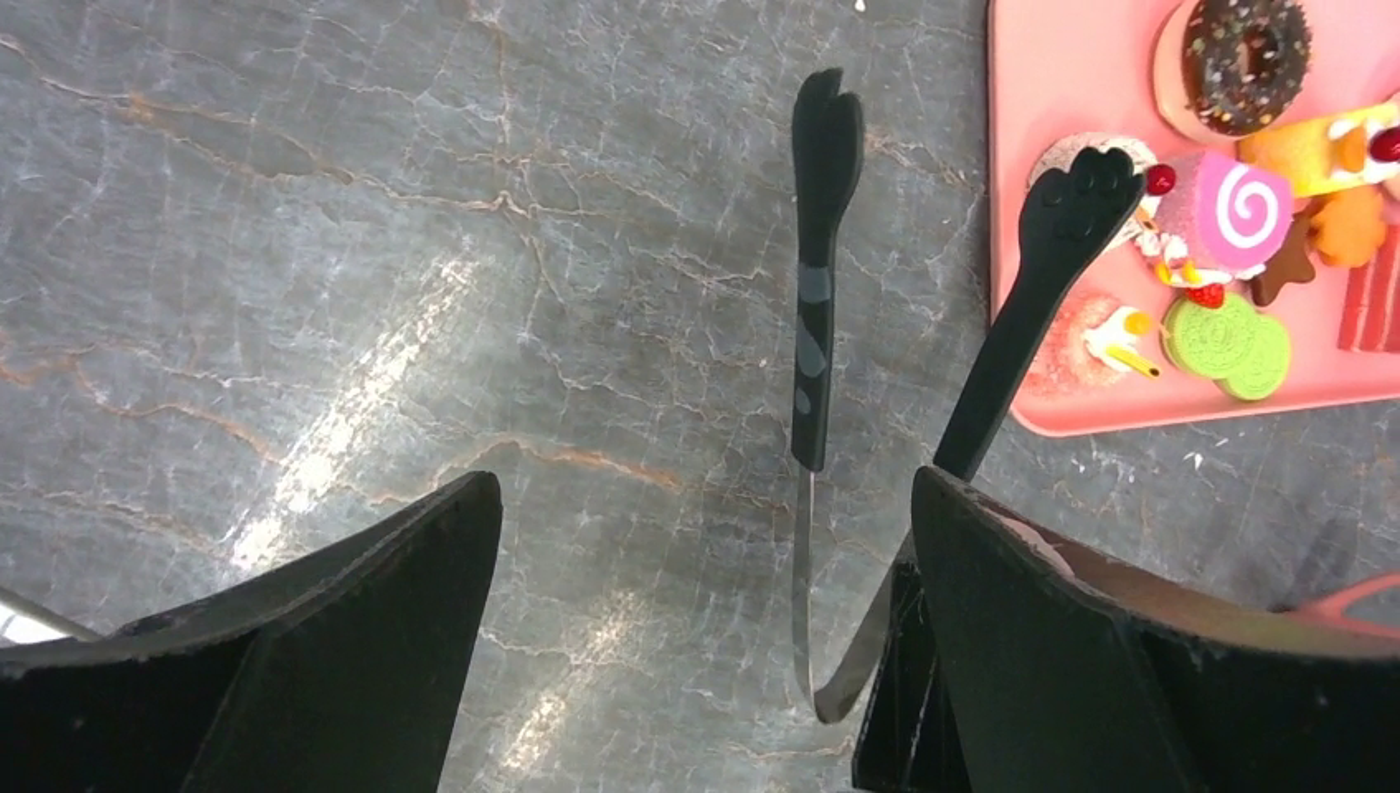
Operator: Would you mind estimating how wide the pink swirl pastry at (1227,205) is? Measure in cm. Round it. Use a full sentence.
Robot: Measured across, the pink swirl pastry at (1227,205) comes to 6 cm.
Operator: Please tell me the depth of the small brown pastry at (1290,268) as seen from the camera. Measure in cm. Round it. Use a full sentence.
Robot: The estimated depth of the small brown pastry at (1290,268) from the camera is 35 cm.
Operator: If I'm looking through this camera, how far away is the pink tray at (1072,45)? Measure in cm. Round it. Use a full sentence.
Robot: Measured from the camera, the pink tray at (1072,45) is 32 cm away.
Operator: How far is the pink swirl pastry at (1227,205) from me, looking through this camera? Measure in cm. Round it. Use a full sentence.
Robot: The distance from the camera to the pink swirl pastry at (1227,205) is 31 cm.
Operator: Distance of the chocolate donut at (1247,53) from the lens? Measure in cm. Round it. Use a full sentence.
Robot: The camera sees the chocolate donut at (1247,53) at a depth of 31 cm.
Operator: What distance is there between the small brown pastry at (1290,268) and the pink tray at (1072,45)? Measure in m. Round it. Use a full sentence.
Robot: The segment joining the small brown pastry at (1290,268) and the pink tray at (1072,45) has a length of 0.16 m.
